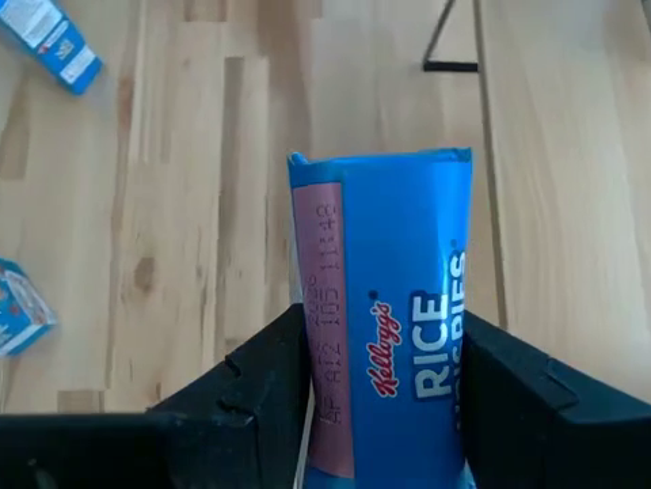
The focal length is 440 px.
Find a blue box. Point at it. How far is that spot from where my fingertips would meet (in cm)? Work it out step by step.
Where the fingertips would meet: at (381, 320), depth: about 10.9 cm
Blue box: at (387, 299), depth: about 7.9 cm
Ahead = object depth - fingertip depth = 7.9 - 10.9 = -3.0 cm
Right of the fingertips: about -0.2 cm
Down from the fingertips: about -0.9 cm
Total distance = sqrt(ahead^2 + right^2 + down^2) = sqrt((-3.0)^2 + (-0.2)^2 + (-0.9)^2) = 3.1 cm
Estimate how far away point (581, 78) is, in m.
0.299
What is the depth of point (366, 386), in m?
0.080
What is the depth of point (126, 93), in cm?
43.3
